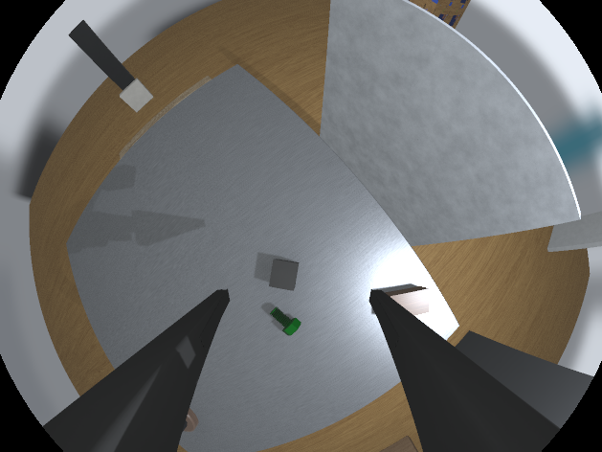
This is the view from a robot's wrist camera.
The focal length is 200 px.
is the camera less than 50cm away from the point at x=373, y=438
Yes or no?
no
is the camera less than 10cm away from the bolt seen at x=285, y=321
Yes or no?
no
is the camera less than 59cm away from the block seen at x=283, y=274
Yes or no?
yes
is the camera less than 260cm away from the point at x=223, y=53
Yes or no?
yes
